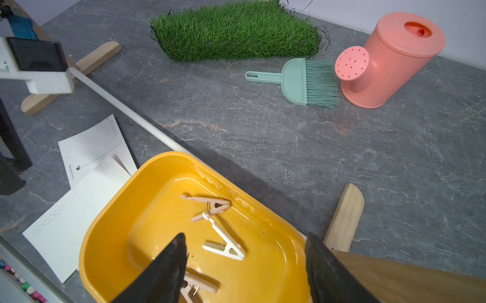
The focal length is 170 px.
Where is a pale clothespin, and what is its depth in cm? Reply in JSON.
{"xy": [218, 204], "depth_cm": 26.3}
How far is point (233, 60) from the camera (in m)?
0.400
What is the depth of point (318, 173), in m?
0.291
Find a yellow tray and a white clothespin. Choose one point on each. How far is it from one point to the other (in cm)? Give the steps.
Yellow tray: pixel (145, 215), depth ≈ 25.7 cm
White clothespin: pixel (231, 250), depth ≈ 23.7 cm
Gap in the image plane ≈ 13.7 cm
Depth gap = 25.7 − 23.7 = 2.0 cm
Total distance = √(gap in the image plane² + depth gap²) = √(13.7² + 2.0²) = 13.8 cm
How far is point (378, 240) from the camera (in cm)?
25.0
